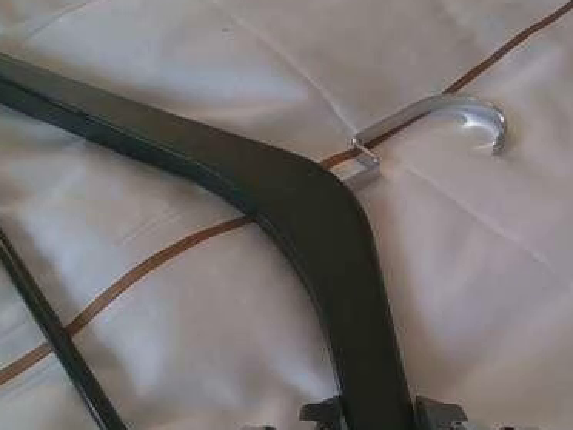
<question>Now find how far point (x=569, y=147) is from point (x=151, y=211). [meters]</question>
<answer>0.20 m.</answer>
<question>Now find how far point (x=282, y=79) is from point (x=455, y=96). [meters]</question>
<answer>0.09 m.</answer>
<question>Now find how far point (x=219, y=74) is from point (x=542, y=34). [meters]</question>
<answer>0.18 m.</answer>
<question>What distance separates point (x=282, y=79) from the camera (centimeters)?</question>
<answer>32 cm.</answer>
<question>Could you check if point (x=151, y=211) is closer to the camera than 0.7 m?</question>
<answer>Yes.</answer>
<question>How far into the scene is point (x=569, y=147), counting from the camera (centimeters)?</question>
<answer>28 cm.</answer>
